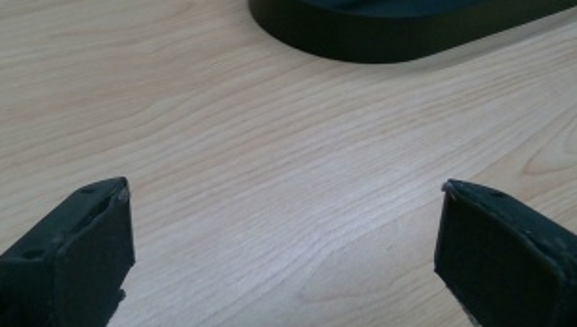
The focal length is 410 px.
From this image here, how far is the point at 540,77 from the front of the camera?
0.861 ft

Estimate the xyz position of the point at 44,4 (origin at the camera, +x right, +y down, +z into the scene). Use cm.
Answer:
(-17.7, -11.5, 28.1)

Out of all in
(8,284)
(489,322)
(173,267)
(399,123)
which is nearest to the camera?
(8,284)

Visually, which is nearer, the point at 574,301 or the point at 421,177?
the point at 574,301

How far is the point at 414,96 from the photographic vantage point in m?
0.240

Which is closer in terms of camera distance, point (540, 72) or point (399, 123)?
point (399, 123)

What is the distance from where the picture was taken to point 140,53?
24.9cm

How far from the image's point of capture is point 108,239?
0.081 meters

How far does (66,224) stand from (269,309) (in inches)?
3.75

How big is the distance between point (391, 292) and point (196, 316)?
0.074 meters

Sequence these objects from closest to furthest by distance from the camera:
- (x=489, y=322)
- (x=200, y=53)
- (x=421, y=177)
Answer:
(x=489, y=322) < (x=421, y=177) < (x=200, y=53)

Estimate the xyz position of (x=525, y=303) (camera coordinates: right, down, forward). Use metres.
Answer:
(0.041, 0.024, 0.074)

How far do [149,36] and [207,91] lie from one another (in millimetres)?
70

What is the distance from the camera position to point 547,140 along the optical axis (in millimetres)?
225

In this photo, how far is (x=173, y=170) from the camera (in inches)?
7.45

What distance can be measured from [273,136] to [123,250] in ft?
0.425

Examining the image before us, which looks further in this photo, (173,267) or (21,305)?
(173,267)

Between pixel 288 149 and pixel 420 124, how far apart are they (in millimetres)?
73

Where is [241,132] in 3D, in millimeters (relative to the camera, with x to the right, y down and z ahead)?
(-25, -16, 210)

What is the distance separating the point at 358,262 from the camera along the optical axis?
0.544 feet

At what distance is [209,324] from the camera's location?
0.469ft

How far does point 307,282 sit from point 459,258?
0.077 meters

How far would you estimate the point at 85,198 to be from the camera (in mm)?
82
